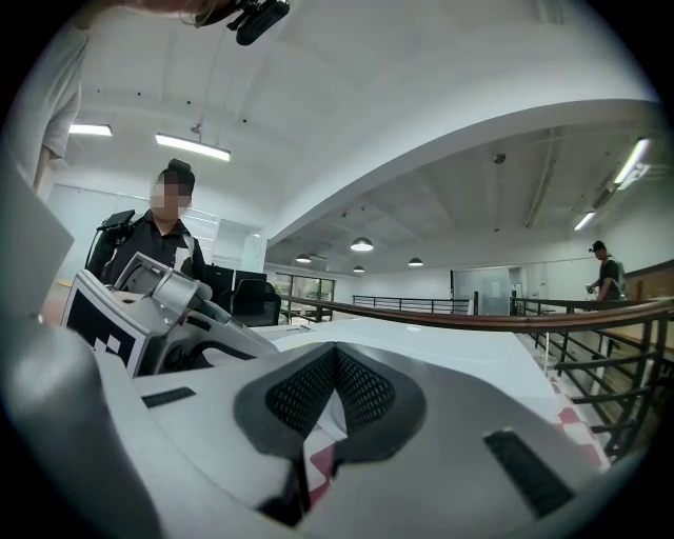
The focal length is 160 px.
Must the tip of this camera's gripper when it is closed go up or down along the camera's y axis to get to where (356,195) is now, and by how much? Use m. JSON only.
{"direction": "up", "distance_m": 0.843}

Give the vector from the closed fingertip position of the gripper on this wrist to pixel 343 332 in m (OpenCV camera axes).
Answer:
(0.019, 0.087, 0.227)

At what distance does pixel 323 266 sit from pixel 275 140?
15.373ft

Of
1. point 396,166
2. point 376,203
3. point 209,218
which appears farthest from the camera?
point 376,203

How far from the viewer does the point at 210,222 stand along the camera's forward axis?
2565mm

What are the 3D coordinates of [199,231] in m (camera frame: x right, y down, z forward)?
(-2.659, -0.715, 2.439)

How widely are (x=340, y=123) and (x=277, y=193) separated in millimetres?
2168

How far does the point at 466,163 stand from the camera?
7.290 ft

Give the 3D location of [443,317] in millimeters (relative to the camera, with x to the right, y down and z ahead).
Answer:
(547, 255, 719)

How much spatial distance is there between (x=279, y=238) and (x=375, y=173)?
248.2 cm

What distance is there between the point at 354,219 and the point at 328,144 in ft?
9.170

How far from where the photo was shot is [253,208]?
10.209 feet

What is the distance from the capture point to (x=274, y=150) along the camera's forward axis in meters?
2.564

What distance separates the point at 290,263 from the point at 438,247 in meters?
5.604

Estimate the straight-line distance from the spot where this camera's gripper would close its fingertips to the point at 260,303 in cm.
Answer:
136.6

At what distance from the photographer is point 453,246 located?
4927 millimetres

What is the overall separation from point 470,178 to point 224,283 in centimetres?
456.9

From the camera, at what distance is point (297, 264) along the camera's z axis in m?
6.071

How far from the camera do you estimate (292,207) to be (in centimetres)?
262.7

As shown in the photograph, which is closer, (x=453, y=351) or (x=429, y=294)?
(x=453, y=351)

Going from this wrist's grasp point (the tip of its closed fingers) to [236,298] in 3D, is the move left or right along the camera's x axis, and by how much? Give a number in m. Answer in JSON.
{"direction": "left", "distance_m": 0.782}

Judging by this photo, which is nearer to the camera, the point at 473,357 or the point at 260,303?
the point at 473,357

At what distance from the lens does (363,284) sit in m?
7.074

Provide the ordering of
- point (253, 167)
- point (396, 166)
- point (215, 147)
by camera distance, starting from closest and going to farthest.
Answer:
point (396, 166), point (215, 147), point (253, 167)

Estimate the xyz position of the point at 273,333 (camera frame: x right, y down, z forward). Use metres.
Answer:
(-0.137, 0.136, 0.307)

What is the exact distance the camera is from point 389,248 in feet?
21.176
